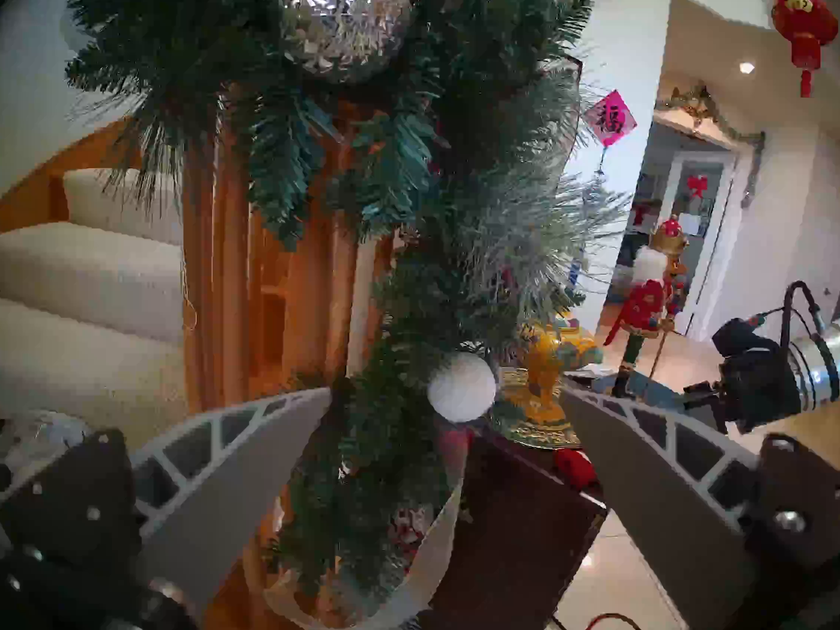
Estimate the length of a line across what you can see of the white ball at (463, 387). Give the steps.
Physical size ~ 6.7 cm
Edges: (438, 413), (487, 364)
Size in the image = sqrt((487 - 438)**2 + (413 - 364)**2) = 69 px
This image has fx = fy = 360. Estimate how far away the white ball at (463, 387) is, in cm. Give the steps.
Depth = focal length * physical size / size in the image = 360 * 6.7 / 69 = 35.0 cm
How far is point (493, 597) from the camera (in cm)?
57.9
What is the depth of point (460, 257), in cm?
27.0
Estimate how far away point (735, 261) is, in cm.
320.5
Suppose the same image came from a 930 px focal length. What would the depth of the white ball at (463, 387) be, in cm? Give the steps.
Depth = focal length * physical size / size in the image = 930 * 6.7 / 69 = 90.3 cm
